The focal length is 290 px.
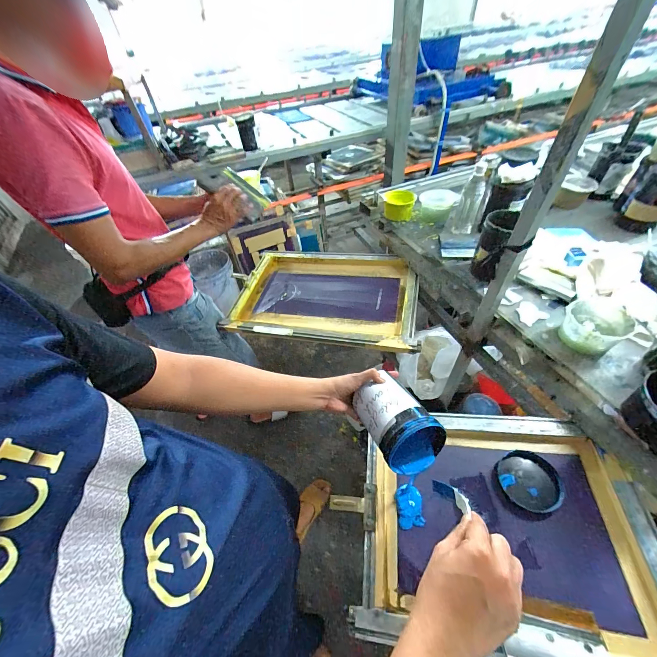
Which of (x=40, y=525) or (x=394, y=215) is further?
(x=394, y=215)

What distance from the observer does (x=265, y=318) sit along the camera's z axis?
1010mm

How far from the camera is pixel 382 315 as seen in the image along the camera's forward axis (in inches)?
37.29

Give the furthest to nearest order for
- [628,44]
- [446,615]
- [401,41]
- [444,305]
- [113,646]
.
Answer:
[401,41] → [444,305] → [628,44] → [446,615] → [113,646]

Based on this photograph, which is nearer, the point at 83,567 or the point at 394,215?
the point at 83,567

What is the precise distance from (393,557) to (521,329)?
57.4 cm

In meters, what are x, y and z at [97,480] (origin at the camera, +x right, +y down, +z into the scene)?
(-0.167, 0.110, 0.207)

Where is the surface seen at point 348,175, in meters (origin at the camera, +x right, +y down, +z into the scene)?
(0.173, -1.319, 2.474)

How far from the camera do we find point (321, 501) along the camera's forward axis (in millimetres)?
1189

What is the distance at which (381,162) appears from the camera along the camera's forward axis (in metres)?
2.530

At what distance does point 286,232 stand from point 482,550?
6.370 feet

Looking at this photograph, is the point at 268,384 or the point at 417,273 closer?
the point at 268,384

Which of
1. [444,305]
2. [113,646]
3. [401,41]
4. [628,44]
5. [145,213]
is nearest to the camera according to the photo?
[113,646]

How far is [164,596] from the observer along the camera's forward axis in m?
0.205

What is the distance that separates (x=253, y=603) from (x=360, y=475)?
1096mm

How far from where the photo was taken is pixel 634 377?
583 millimetres

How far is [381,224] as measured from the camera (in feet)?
3.677

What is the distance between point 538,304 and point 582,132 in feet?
1.417

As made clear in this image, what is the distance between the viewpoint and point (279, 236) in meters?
1.976

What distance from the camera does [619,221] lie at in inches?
36.33

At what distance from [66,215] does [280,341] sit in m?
1.397

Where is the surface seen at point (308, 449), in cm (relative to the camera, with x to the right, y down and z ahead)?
(-9.8, 59.3, 140.7)

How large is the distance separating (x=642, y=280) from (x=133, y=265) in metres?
1.265
